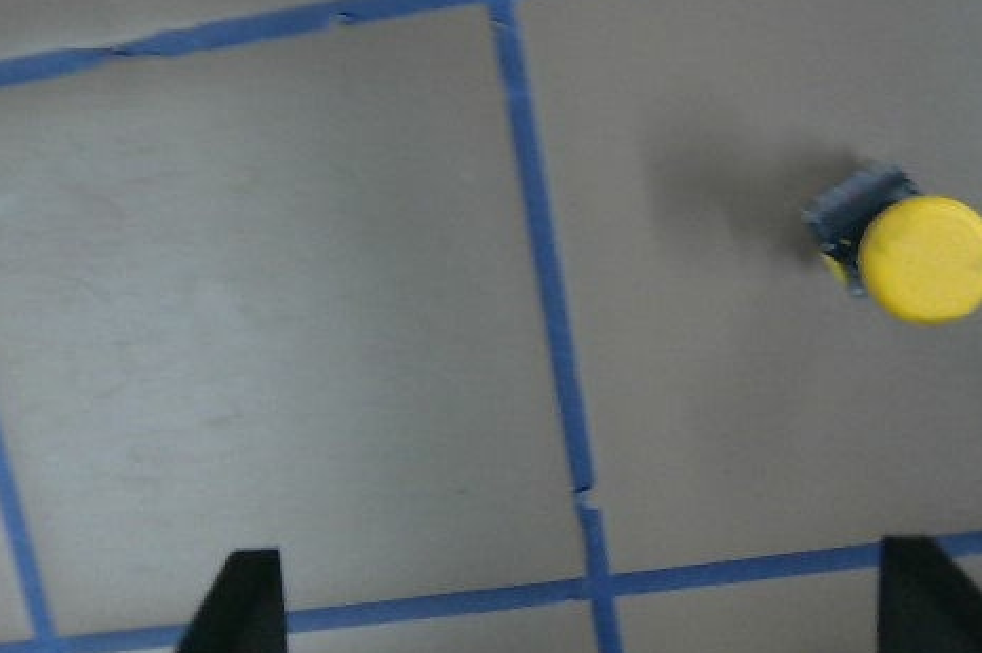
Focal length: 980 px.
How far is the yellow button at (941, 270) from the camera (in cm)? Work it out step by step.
Actual size ≈ 3.9 cm
Endpoints: (883, 212), (977, 306)
Size in pixels = √((977 − 883)² + (306 − 212)²) = 133 px
Depth = focal length × actual size / size in pixels = 980 × 3.9 / 133 = 28.7 cm
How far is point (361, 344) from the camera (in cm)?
38.4
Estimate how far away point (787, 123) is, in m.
0.355
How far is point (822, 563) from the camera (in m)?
0.386
